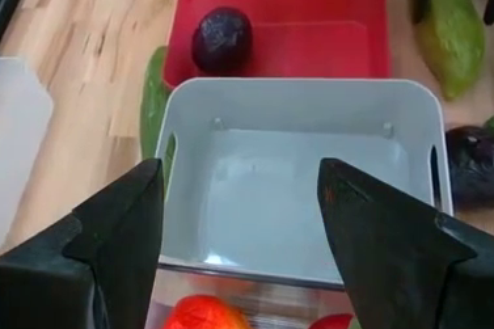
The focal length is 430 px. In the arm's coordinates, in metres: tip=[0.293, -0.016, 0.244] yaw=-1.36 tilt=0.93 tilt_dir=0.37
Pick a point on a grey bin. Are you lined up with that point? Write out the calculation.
Grey bin: pixel (296, 102)
Going straight down, the gripper lands at: (285, 306)
Gap right in the picture: about 0.026 m
Gap up in the picture: about 0.142 m
Picture right, in the arm's axes = (cos(yaw), sin(yaw)) = (cos(-1.36), sin(-1.36)) = (0.209, -0.978)
Picture up, in the arm's axes = (-sin(yaw), cos(yaw)) = (0.978, 0.209)
Move = gap right * picture right + gap up * picture up = 0.026 * (0.209, -0.978) + 0.142 * (0.978, 0.209) = (0.144, 0.004) m
New position = tip + move = (0.293, -0.016) + (0.144, 0.004) = (0.437, -0.012) m
Length of the move = sqrt(0.144^2 + 0.004^2) = 0.144 m
Lined up (within 0.02 m)? 0.144 >= 0.02, so no
